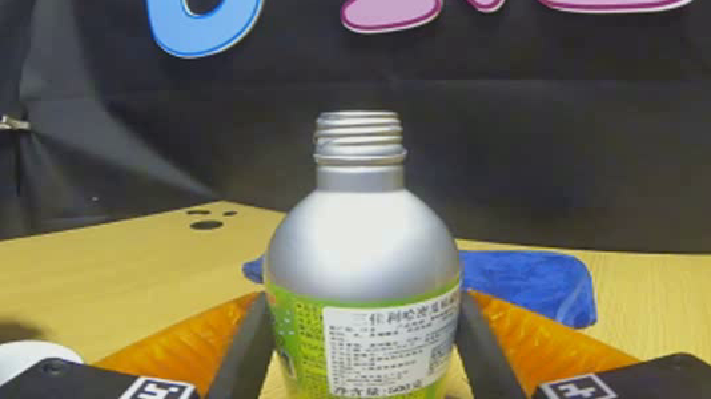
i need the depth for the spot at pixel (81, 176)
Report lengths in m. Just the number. 0.746
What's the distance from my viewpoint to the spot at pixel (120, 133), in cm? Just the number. 72.8
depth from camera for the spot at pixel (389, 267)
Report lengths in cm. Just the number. 10.9
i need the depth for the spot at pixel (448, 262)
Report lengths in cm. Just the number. 11.8
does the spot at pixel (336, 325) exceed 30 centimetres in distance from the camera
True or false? false
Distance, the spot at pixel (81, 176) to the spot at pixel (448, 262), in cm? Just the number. 86.6
